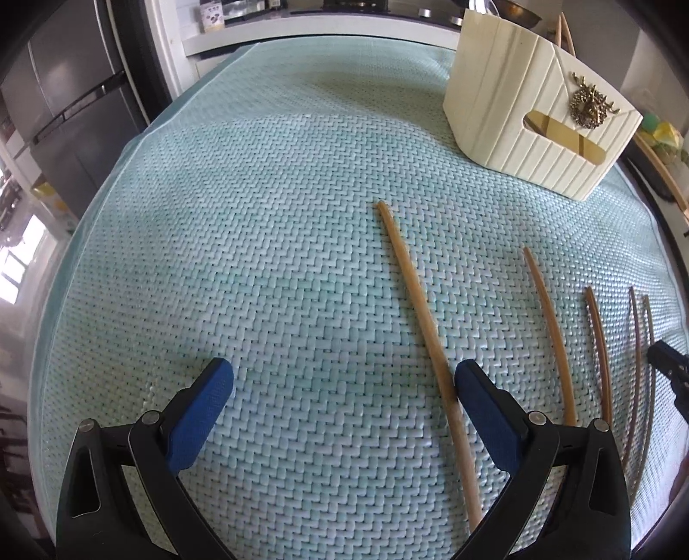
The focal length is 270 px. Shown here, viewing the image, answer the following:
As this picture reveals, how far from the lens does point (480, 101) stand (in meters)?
0.141

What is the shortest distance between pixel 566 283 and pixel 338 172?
17.6 cm

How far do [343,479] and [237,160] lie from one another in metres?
0.213

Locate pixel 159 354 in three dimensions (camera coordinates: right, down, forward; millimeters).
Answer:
(-95, 36, 112)

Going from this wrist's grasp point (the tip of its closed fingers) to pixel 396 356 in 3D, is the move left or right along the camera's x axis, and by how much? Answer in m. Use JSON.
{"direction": "right", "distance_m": 0.025}

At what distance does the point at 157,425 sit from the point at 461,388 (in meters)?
0.117

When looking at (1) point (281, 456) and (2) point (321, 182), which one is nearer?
(1) point (281, 456)

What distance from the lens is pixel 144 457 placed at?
45 mm

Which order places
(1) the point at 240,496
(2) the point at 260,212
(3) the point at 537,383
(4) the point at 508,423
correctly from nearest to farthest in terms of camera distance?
(4) the point at 508,423, (1) the point at 240,496, (3) the point at 537,383, (2) the point at 260,212

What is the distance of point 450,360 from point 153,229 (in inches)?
7.81

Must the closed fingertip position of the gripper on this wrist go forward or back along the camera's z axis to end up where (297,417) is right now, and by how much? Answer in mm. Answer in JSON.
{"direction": "back", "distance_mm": 27}

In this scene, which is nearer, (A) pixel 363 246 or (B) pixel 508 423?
(B) pixel 508 423

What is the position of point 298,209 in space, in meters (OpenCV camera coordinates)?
(-0.026, -0.045, 0.153)

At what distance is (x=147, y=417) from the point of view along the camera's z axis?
6.2cm

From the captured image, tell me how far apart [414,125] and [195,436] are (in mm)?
257

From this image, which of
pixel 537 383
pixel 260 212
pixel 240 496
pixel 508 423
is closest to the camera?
pixel 508 423

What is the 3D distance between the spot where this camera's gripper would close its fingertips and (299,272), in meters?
0.047

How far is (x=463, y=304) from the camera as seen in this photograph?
0.421ft

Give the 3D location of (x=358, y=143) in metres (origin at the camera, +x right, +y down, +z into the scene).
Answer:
(0.012, -0.109, 0.183)

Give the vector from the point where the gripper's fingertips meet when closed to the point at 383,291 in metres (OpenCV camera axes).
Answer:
(0.021, -0.032, 0.000)

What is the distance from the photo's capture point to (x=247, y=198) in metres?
0.156

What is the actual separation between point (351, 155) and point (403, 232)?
0.078 m

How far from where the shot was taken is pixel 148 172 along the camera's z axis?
0.173 m

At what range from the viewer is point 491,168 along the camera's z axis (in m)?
0.176

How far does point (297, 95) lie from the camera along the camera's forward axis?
0.738 feet

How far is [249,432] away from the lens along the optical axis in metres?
0.100

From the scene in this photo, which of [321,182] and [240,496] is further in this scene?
[321,182]
